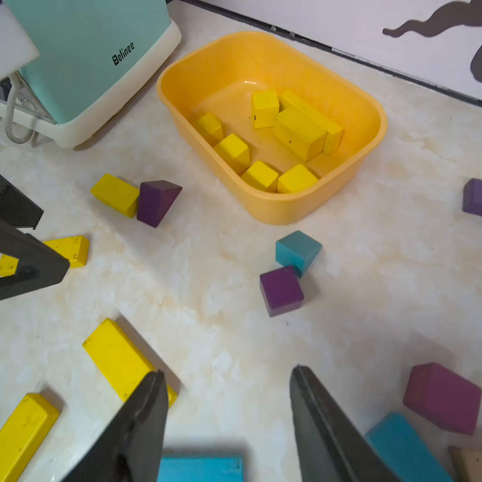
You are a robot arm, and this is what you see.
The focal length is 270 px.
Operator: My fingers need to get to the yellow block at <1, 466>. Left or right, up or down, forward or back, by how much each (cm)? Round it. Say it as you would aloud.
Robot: seventeen centimetres left, fifteen centimetres down, four centimetres forward
